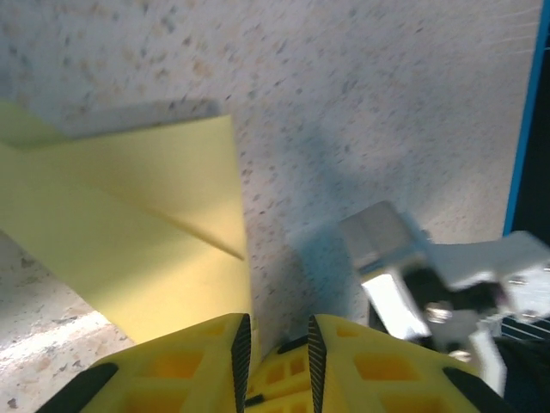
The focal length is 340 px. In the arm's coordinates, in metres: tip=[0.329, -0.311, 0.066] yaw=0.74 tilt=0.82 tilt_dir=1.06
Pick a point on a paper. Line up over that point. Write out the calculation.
Paper: pixel (129, 224)
Spot straight below the gripper: (183, 271)
Error right in the picture ≈ -0.018 m
Error up in the picture ≈ 0.023 m
Picture right, in the arm's axes = (cos(yaw), sin(yaw)) = (cos(0.74), sin(0.74)) = (0.738, 0.674)
Picture up, in the arm's axes = (-sin(yaw), cos(yaw)) = (-0.674, 0.738)
Move = error right * picture right + error up * picture up = -0.018 * (0.738, 0.674) + 0.023 * (-0.674, 0.738) = (-0.029, 0.005) m
Goal = tip + move = (0.329, -0.311) + (-0.029, 0.005) = (0.300, -0.306) m
Distance to move = sqrt((-0.029)^2 + 0.005^2) = 0.029 m
Lined up already (within 0.02 m)? 0.029 >= 0.02, so no
